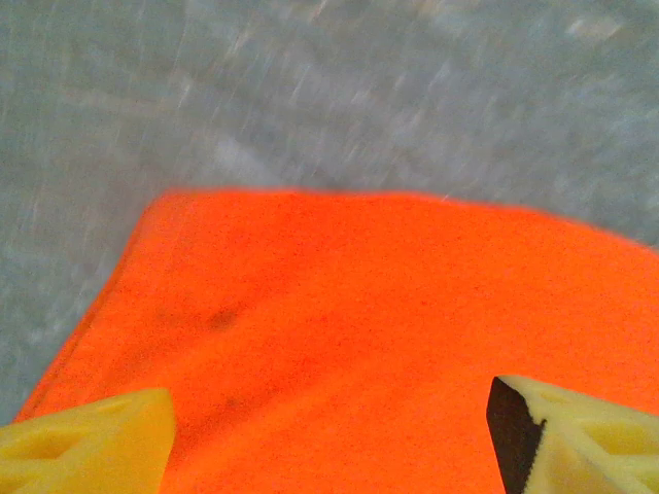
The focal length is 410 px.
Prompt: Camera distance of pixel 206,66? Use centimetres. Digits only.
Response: 20.8

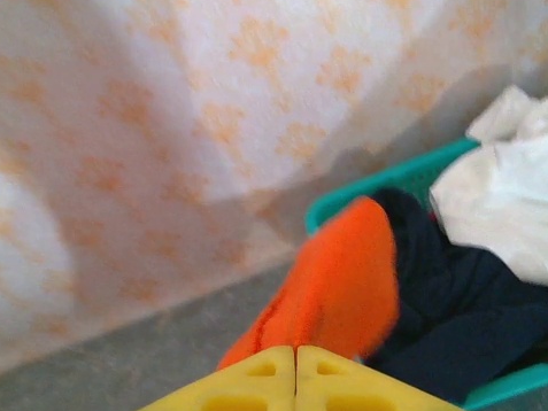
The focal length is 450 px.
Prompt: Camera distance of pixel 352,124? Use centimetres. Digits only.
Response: 50.0

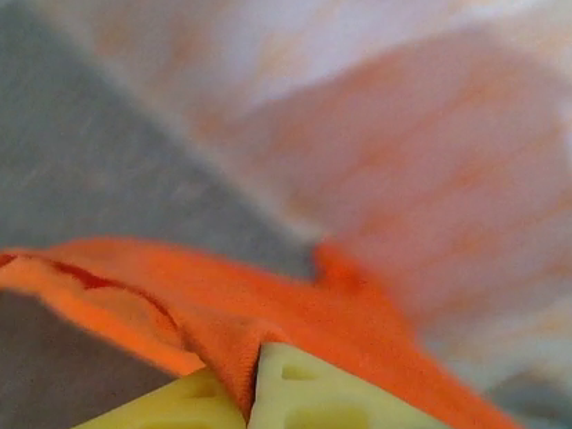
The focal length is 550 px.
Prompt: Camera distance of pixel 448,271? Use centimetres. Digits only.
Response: 62.9

